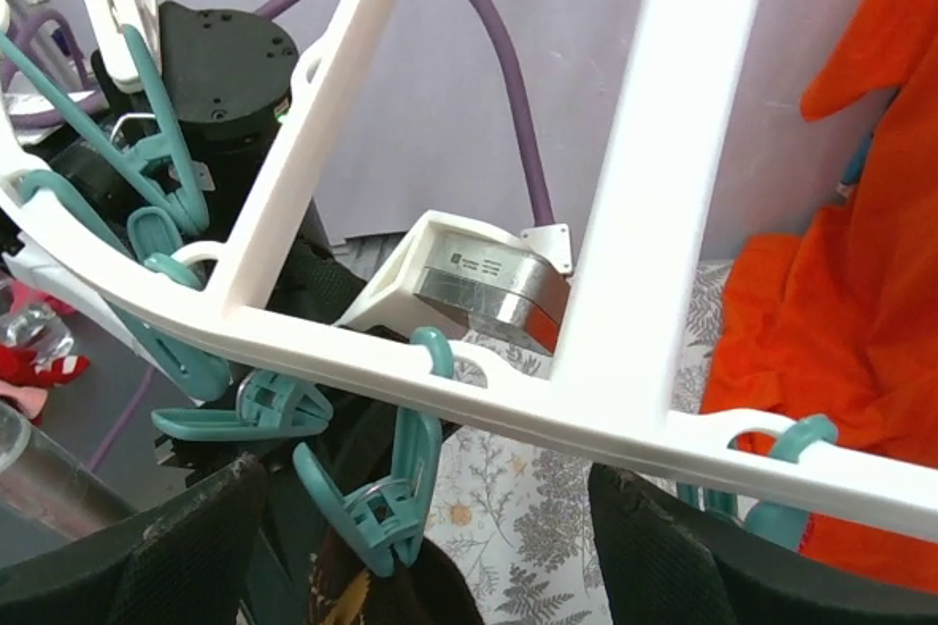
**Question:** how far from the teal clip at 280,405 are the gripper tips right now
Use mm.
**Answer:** ~79 millimeters

